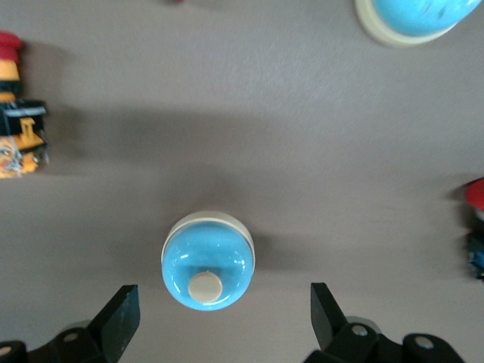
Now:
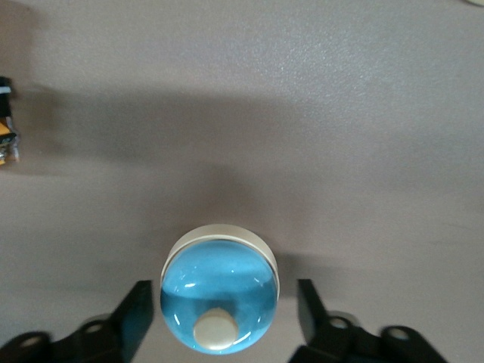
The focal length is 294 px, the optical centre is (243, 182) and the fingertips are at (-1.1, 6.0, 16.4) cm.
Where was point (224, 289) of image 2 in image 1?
[211, 258]
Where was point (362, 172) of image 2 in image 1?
[316, 168]
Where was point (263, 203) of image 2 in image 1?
[241, 193]
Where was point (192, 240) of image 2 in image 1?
[186, 223]
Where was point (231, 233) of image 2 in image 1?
[216, 216]
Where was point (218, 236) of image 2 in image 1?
[206, 219]
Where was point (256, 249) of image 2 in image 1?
[236, 229]
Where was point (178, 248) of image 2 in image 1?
[176, 229]
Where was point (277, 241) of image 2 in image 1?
[253, 223]
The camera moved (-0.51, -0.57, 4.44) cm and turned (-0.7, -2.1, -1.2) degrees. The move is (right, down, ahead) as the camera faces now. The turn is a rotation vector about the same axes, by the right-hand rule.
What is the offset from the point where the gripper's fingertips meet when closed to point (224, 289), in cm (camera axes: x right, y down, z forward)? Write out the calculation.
Same point in image 1: (211, 258)
Lens distortion: small
Corrected for the turn = (211, 258) rotated by (0.7, 2.1, 1.2) degrees = (220, 253)
Parallax in y = 253 - 289 = -36 px
Pixels from centre = 253 - 182 = 71 px
Depth = (focal length * move down - pixels from centre * move ahead) / parallax = (294 * (-0.57) - 71 * 4.44) / (-36) = (-167.58 - 315.24) / (-36) = -482.82 / (-36) = 13.4 cm
Right of the camera = (x - centre x) * depth / focal length = (224 - 243) * 13.4 / 294 = -0.9 cm
Down from the camera = (y - centre y) * depth / focal length = (289 - 182) * 13.4 / 294 = 4.9 cm
From the fingertips = (right, down, depth) - fingertips = (-0.9, 4.9, 13.4) - (-1.1, 6.0, 16.4) = (0.2, -1.1, -3.0) cm
Between the fingers? maybe
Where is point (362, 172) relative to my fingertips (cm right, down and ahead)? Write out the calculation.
Same point in image 1: (316, 168)
Lens distortion: small
Corrected for the turn = (316, 168) rotated by (0.7, 2.1, 1.2) degrees = (328, 166)
Parallax in x = 328 - 362 = -34 px
Pixels from centre = 328 - 243 = 85 px
Depth = (focal length * move right - pixels from centre * move ahead) / parallax = (294 * (-0.51) - 85 * 4.44) / (-34) = (-149.94 - 377.4) / (-34) = -527.34 / (-34) = 15.5 cm
Right of the camera = (x - centre x) * depth / focal length = (362 - 243) * 15.5 / 294 = 6.3 cm
Down from the camera = (y - centre y) * depth / focal length = (172 - 182) * 15.5 / 294 = -0.5 cm
From the fingertips = (right, down, depth) - fingertips = (6.3, -0.5, 15.5) - (-1.1, 6.0, 16.4) = (7.4, -6.5, -0.9) cm
Between the fingers? no
